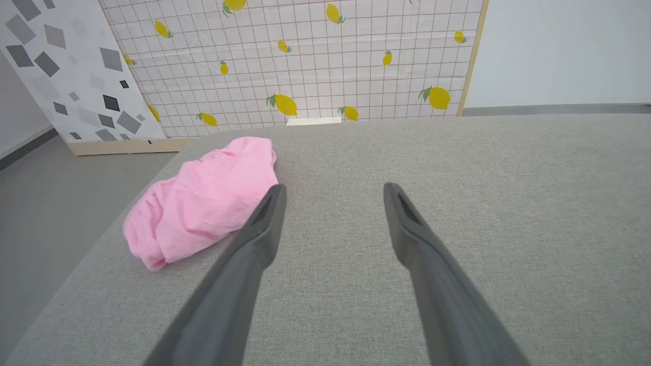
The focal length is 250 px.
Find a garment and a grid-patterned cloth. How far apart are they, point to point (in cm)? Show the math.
Garment: pixel (195, 206), depth ~ 23.5 cm
Grid-patterned cloth: pixel (328, 71), depth ~ 89.2 cm
Offset across the image ~ 41.9 cm
Depth offset = 89.2 - 23.5 = 65.7 cm
Total distance = sqrt(offset across the image**2 + depth offset**2) = sqrt(41.9**2 + 65.7**2) = 77.9 cm
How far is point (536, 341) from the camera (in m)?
0.179
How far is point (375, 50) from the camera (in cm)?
84.1
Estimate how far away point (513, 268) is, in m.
0.220
